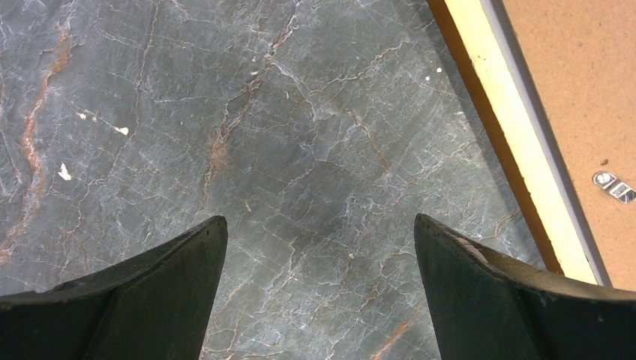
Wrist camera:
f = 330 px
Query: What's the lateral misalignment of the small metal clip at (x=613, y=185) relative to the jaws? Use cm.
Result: 16.7 cm to the right.
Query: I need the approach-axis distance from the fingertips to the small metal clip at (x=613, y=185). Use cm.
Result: About 3.3 cm.
